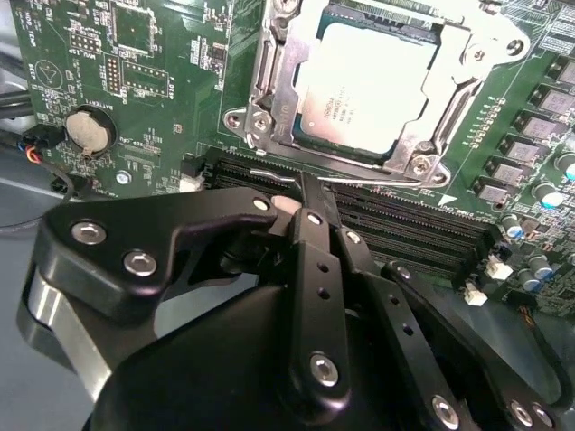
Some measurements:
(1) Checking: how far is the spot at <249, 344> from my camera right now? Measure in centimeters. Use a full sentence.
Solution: The range from the camera to the spot at <249, 344> is 7.0 centimeters.
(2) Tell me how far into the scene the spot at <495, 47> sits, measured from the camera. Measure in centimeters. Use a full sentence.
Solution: The z-distance from the camera to the spot at <495, 47> is 12.5 centimeters.
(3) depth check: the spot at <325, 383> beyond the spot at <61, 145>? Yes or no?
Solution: No.
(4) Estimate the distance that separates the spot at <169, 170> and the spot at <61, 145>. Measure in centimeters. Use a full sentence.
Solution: In the real scene, the spot at <169, 170> and the spot at <61, 145> are separated by 5.7 centimeters, point to point.
